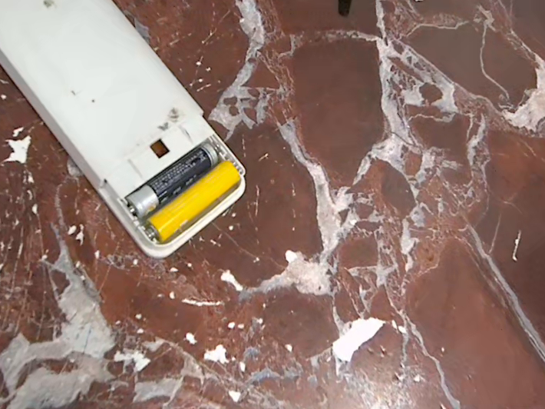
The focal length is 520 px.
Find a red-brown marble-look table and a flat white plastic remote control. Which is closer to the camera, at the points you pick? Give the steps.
Red-brown marble-look table: pixel (440, 210), depth ≈ 26.0 cm
Flat white plastic remote control: pixel (80, 75), depth ≈ 21.2 cm
Comparison: 21.2 < 26.0
Closer to the camera: flat white plastic remote control
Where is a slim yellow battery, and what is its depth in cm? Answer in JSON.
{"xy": [192, 206], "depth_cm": 21.1}
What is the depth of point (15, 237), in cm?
19.6
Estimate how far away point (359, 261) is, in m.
0.236
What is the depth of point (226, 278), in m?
0.214
